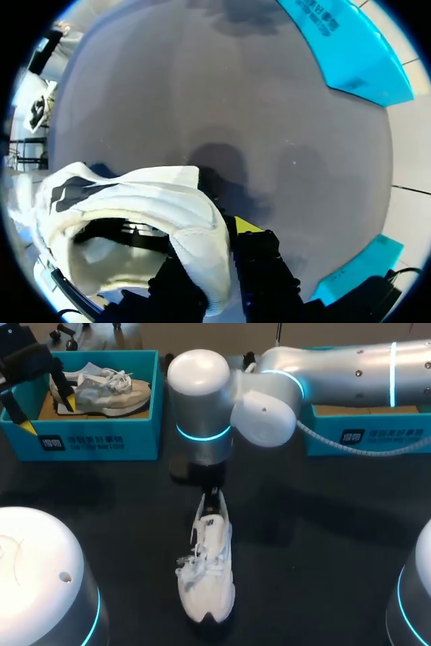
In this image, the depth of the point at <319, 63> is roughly 15.5 centimetres.
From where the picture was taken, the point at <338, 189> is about 17.4 centimetres away.
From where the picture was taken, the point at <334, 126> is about 16.8 centimetres away.
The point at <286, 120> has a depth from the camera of 16.2 centimetres.
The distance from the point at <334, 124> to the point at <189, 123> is 21.5 centimetres.
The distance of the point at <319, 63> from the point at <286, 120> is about 14.9 centimetres.
